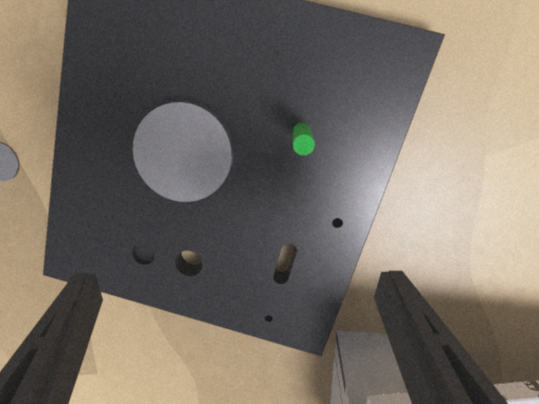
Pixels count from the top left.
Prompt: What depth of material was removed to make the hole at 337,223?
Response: 0.7 centimeters

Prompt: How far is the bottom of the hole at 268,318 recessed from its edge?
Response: 0.5 centimeters

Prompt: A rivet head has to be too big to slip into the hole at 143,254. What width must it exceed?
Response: 1.2 centimeters

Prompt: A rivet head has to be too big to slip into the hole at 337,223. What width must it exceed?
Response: 0.5 centimeters

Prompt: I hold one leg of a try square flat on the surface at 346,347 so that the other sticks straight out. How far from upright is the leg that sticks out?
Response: 90°

